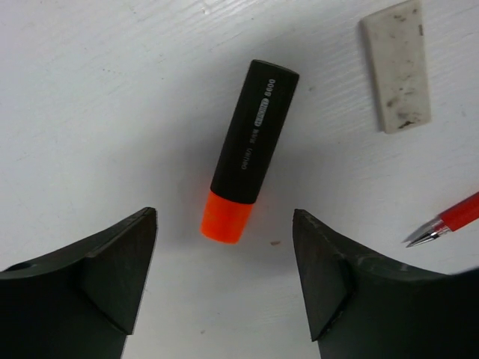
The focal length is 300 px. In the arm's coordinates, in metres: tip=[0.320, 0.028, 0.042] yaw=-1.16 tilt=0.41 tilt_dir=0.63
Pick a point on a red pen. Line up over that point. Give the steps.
Red pen: at (465, 212)
Going straight down, the gripper lands at: (227, 199)
Offset right in the image ≈ 0.135 m
Offset up in the image ≈ -0.009 m
Image right, in the arm's axes = (cos(yaw), sin(yaw)) = (cos(-1.16), sin(-1.16)) = (0.399, -0.917)
Image up, in the arm's axes = (-sin(yaw), cos(yaw)) = (0.917, 0.399)
Move = offset right × image right + offset up × image up = 0.135 × (0.399, -0.917) + (-0.009) × (0.917, 0.399) = (0.046, -0.127) m
Goal = tip + move = (0.320, 0.028) + (0.046, -0.127) = (0.366, -0.099) m
Distance to move = √(0.046² + (-0.127)²) = 0.135 m
Already lined up (within 0.02 m)? 0.135 ≥ 0.02, so no
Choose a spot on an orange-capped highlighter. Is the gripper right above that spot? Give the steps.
Orange-capped highlighter: at (270, 84)
Going straight down, the gripper lands at: (227, 199)
Offset right in the image ≈ 0.021 m
Offset up in the image ≈ 0.062 m
Image right, in the arm's axes = (cos(yaw), sin(yaw)) = (cos(-1.16), sin(-1.16)) = (0.399, -0.917)
Image up, in the arm's axes = (-sin(yaw), cos(yaw)) = (0.917, 0.399)
Move = offset right × image right + offset up × image up = 0.021 × (0.399, -0.917) + 0.062 × (0.917, 0.399) = (0.065, 0.005) m
Goal = tip + move = (0.320, 0.028) + (0.065, 0.005) = (0.385, 0.033) m
Distance to move = √(0.065² + 0.005²) = 0.065 m
Lined up (within 0.02 m)? 0.065 ≥ 0.02, so no
